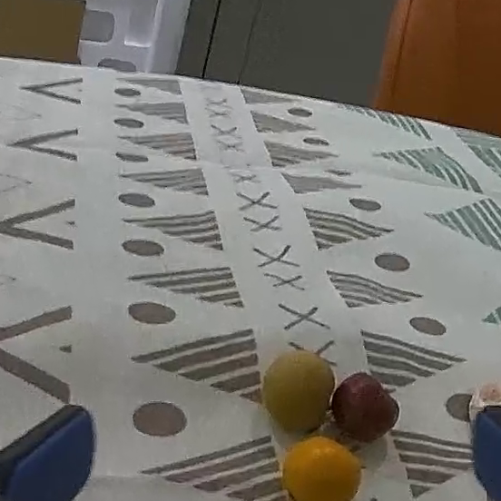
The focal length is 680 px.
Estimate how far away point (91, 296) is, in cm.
25.9
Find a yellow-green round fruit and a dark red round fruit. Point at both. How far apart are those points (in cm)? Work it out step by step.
Yellow-green round fruit: at (296, 379), depth ≈ 23.3 cm
Dark red round fruit: at (362, 408), depth ≈ 23.2 cm
Difference in the image plane ≈ 2.5 cm
Depth difference = 23.3 - 23.2 = 0.1 cm
Straight-line distance = sqrt(difference in the image plane^2 + depth difference^2) = sqrt(2.5^2 + 0.1^2) = 2.5 cm
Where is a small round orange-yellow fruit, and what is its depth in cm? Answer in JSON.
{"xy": [321, 470], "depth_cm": 20.3}
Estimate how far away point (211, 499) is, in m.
0.203
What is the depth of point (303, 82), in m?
1.741
